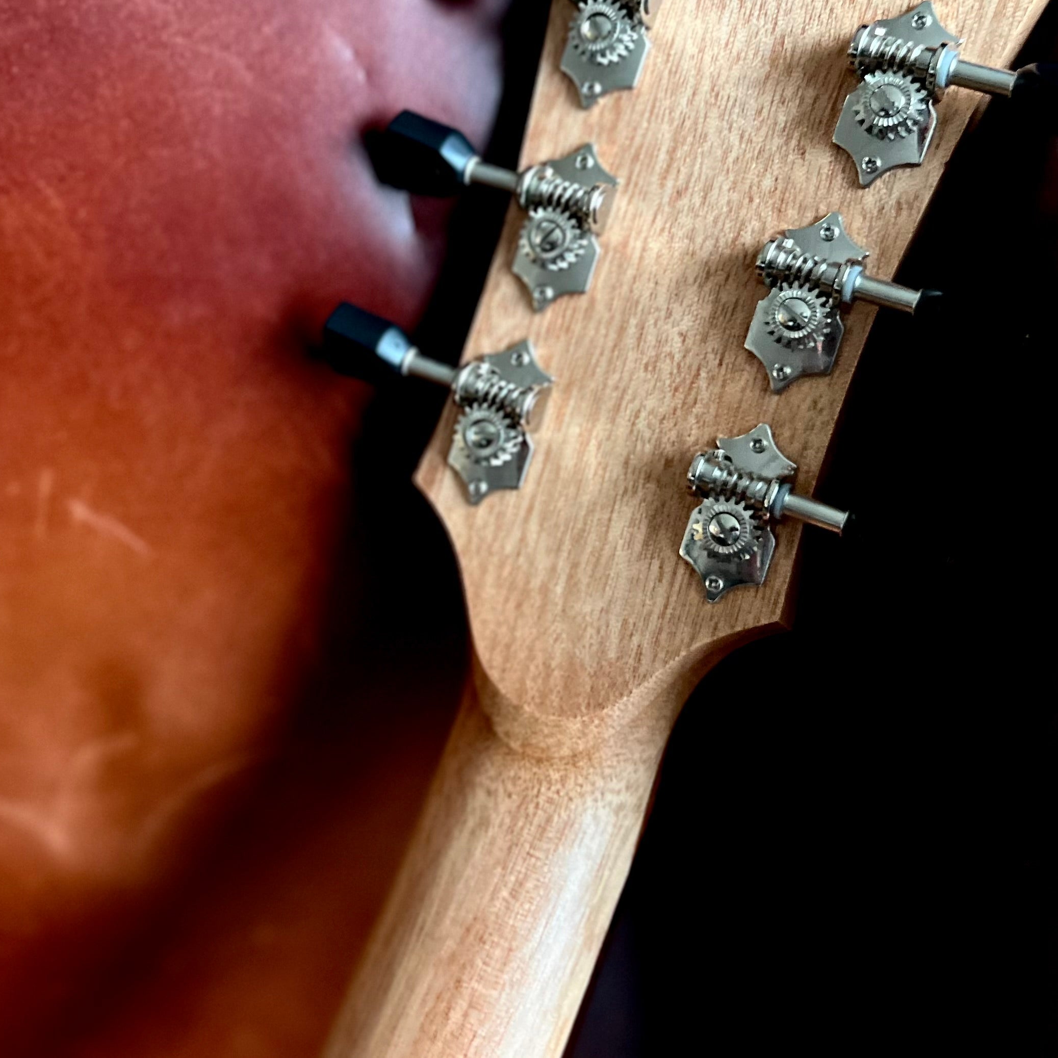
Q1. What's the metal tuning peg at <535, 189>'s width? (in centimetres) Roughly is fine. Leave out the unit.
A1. 3

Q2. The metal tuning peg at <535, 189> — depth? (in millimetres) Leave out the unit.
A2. 446

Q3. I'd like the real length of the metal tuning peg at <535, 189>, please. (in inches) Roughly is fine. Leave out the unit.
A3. 2

